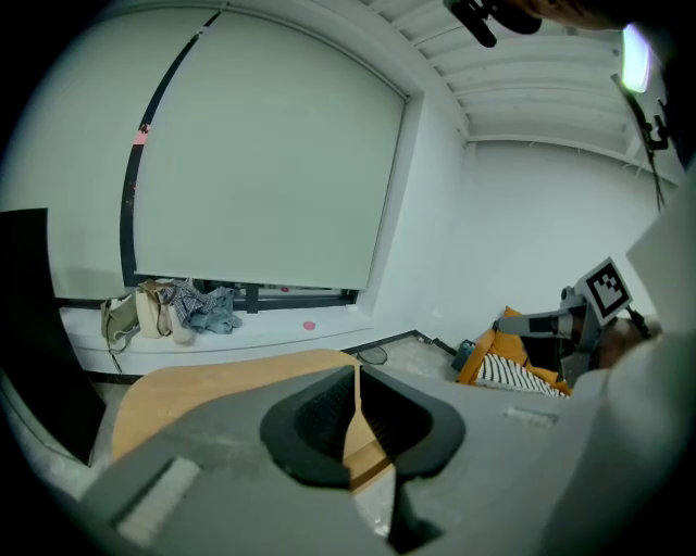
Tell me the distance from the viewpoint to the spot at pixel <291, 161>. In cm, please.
Around 82.9 cm.

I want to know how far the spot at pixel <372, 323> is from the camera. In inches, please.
Around 56.9 in.

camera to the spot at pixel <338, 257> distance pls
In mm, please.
Around 1219 mm.

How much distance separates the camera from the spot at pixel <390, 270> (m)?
Around 1.339 m.

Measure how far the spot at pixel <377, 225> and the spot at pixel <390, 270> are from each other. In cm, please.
Around 39.3 cm.

